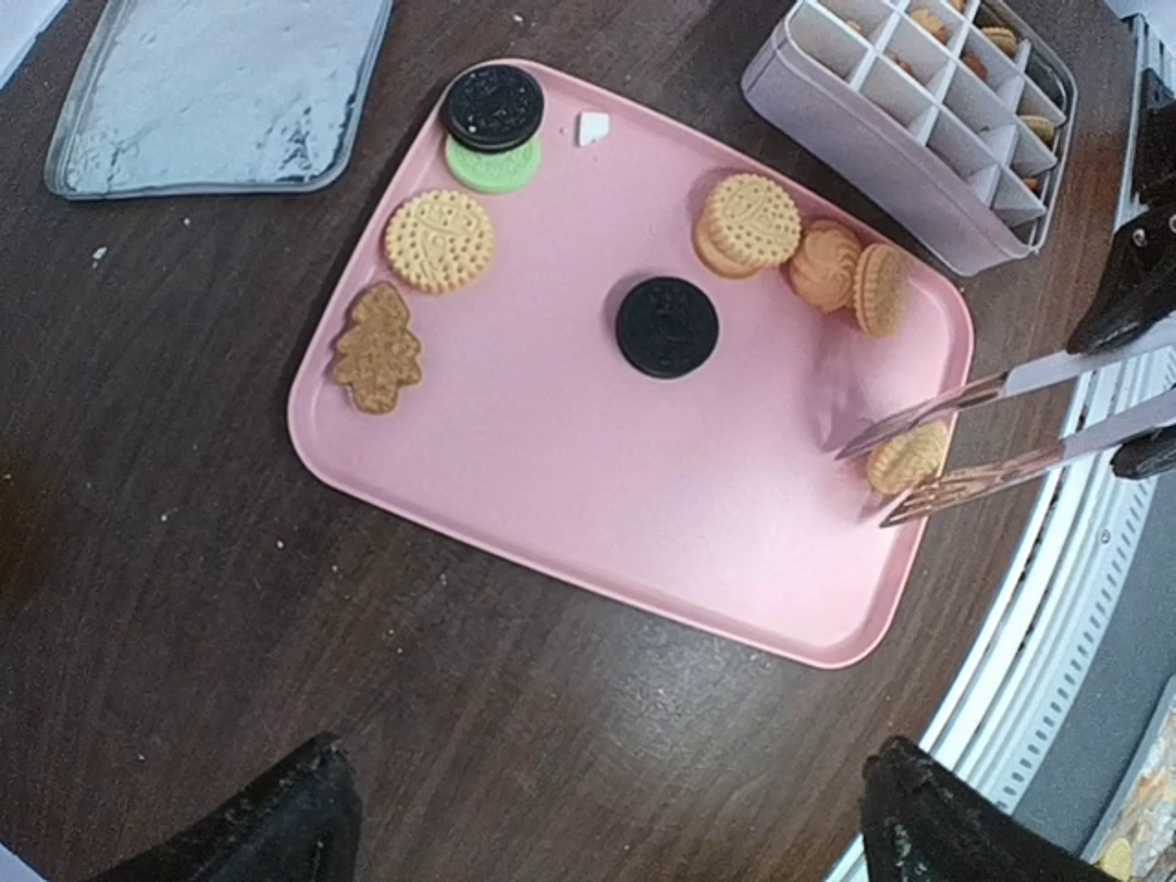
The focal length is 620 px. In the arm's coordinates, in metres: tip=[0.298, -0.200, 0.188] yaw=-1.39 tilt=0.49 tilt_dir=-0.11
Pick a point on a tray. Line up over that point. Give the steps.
Tray: at (691, 497)
Spot straight below the gripper: (548, 595)
Offset right in the image ≈ 0.065 m
Offset up in the image ≈ 0.044 m
Image right, in the arm's axes = (cos(yaw), sin(yaw)) = (cos(-1.39), sin(-1.39)) = (0.180, -0.984)
Image up, in the arm's axes = (-sin(yaw), cos(yaw)) = (0.984, 0.180)
Move = offset right × image right + offset up × image up = 0.065 × (0.180, -0.984) + 0.044 × (0.984, 0.180) = (0.055, -0.056) m
Target = tip + move = (0.298, -0.200) + (0.055, -0.056) = (0.353, -0.256) m
Length of the move = √(0.055² + (-0.056)²) = 0.078 m
Lined up before the move (within 0.02 m)? 0.078 ≥ 0.02, so no
